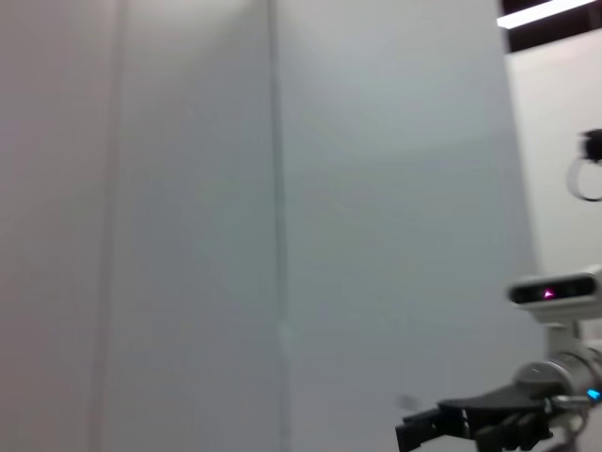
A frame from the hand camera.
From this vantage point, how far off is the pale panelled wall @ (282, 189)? 98.5 cm.
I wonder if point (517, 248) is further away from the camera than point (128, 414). Yes.
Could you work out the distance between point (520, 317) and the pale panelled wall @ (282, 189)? 42.6 cm.
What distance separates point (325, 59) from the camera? 103.1 cm.
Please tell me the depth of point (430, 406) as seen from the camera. 84.2 cm.
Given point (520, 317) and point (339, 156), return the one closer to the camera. Point (520, 317).
